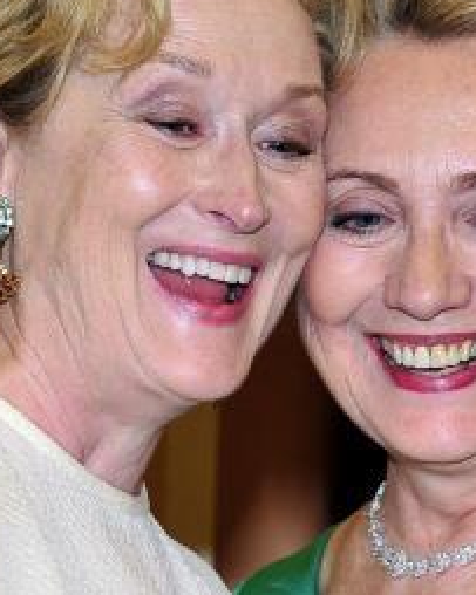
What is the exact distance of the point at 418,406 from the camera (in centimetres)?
192

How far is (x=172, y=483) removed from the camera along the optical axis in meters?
2.97

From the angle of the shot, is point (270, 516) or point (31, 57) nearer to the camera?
point (31, 57)

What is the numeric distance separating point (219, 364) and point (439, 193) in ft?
0.90

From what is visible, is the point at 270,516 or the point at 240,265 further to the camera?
the point at 270,516

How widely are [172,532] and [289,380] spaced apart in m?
0.32

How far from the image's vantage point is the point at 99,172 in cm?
165

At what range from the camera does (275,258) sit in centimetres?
178

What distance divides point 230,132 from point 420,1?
0.97 feet

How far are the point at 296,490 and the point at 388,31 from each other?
4.36ft

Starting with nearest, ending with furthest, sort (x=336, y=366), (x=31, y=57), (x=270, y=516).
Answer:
(x=31, y=57)
(x=336, y=366)
(x=270, y=516)

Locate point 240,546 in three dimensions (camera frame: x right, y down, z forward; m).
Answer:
(0.00, 0.34, 3.12)

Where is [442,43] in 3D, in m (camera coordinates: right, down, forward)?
(0.17, -0.21, 1.91)

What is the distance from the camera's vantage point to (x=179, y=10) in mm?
1661

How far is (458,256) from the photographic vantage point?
1.88 metres

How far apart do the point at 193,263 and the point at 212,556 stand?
1398 mm

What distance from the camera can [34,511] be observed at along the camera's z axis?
1.56 meters

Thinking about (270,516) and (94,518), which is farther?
(270,516)

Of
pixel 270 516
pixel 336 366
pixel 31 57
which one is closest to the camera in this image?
pixel 31 57

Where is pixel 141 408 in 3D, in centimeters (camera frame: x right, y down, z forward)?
(-7, 8, 171)

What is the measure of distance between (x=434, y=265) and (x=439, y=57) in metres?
0.18

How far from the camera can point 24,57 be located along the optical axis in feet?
5.36

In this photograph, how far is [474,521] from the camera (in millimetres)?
1981
